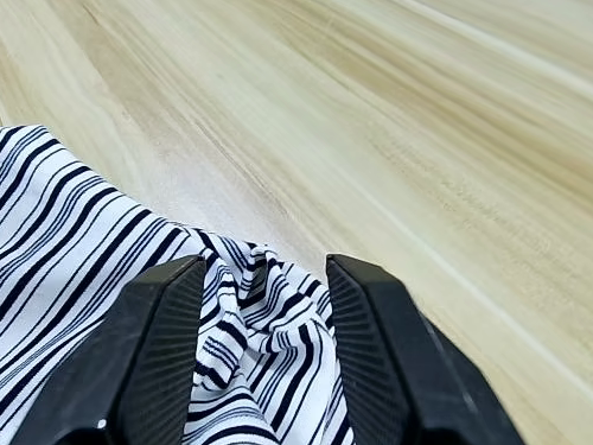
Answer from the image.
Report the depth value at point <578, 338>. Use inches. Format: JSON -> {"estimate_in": 6.7}
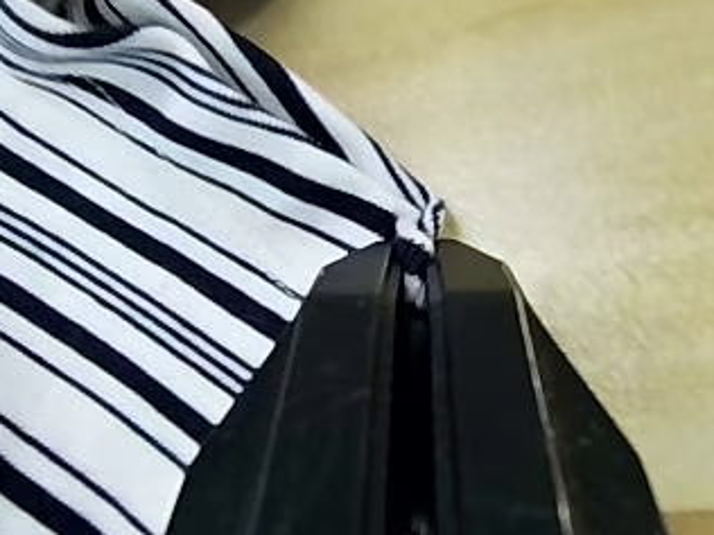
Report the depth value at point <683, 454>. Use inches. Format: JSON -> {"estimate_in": 3.3}
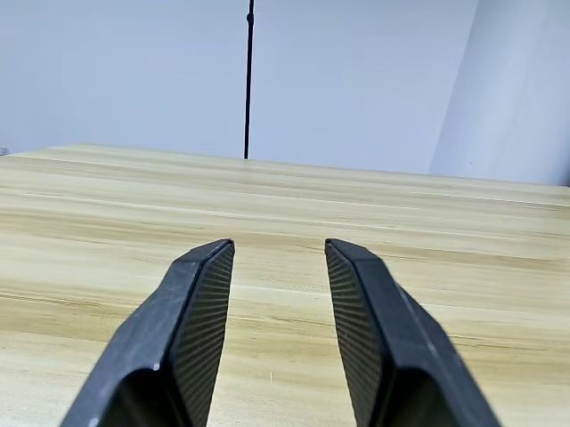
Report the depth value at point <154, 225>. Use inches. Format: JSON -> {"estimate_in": 15.4}
